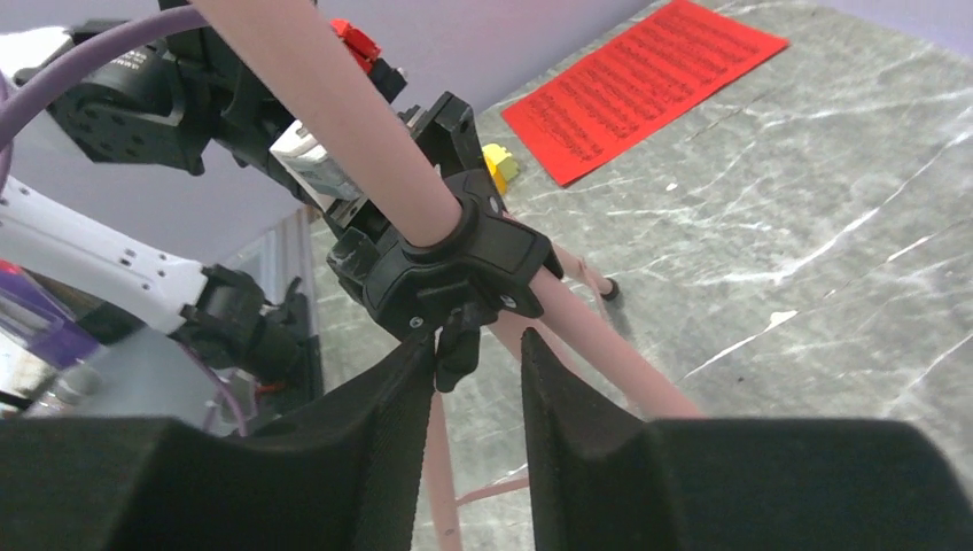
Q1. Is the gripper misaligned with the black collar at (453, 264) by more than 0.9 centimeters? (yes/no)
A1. Yes.

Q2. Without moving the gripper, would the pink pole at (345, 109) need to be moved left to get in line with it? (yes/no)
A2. No.

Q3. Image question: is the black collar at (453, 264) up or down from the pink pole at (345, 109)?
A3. Down.

